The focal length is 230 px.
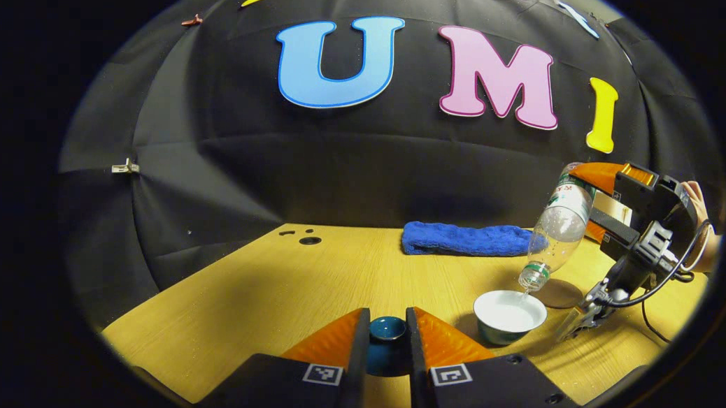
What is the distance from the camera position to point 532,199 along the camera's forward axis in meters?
0.499

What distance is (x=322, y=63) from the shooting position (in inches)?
16.45

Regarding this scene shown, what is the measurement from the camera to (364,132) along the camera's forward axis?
493mm

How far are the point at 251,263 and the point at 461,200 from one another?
1.673 feet

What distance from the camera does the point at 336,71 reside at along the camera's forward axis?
42.4 centimetres

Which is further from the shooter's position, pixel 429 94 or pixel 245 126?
pixel 245 126

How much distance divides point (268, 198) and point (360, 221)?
27.7 centimetres

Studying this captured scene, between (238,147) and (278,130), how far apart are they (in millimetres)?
135

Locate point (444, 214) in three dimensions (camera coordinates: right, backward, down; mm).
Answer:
(211, -562, 30)

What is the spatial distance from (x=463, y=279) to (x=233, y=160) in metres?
0.639

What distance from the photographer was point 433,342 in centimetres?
8.6

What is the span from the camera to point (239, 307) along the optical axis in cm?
24.0

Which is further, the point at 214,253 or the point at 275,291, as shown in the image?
the point at 214,253

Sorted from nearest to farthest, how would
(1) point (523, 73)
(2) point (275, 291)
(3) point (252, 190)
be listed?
(2) point (275, 291), (1) point (523, 73), (3) point (252, 190)

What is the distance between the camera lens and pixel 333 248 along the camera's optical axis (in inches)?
19.06

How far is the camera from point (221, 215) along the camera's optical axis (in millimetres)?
611

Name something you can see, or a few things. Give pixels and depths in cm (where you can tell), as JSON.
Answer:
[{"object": "open teacup", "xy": [510, 313]}, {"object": "wooden table", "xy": [271, 287], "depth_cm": 30.3}, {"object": "clear water bottle", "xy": [560, 230]}, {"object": "folded blue towel", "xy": [470, 238], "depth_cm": 49.2}, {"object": "round brown coaster", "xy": [560, 294], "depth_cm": 20.4}, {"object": "dark teal teacup lid", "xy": [387, 335], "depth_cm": 10.6}]

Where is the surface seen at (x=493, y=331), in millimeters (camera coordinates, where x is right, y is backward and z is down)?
(111, -144, 129)
